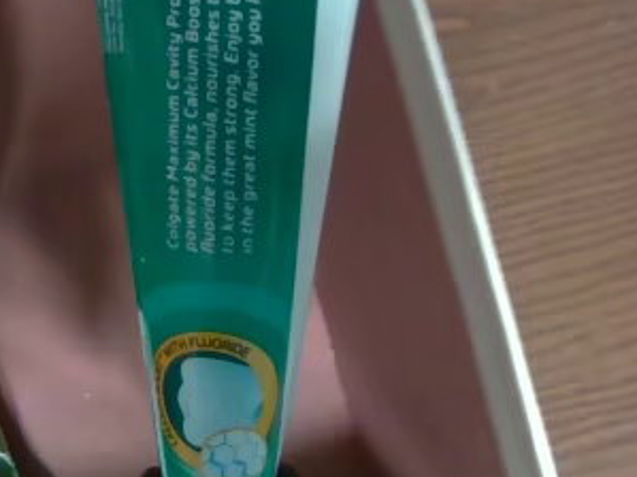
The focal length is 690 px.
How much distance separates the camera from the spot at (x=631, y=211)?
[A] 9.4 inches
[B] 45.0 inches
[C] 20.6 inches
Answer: A
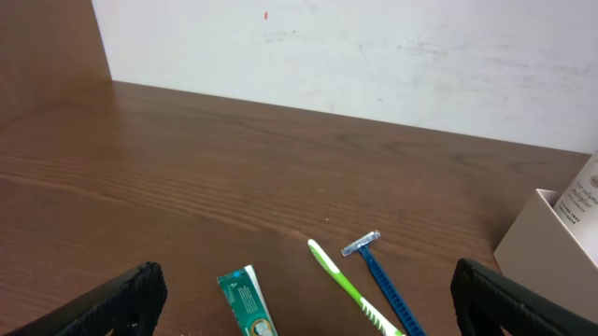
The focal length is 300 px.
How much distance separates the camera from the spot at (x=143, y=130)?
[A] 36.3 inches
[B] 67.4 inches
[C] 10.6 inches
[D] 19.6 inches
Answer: D
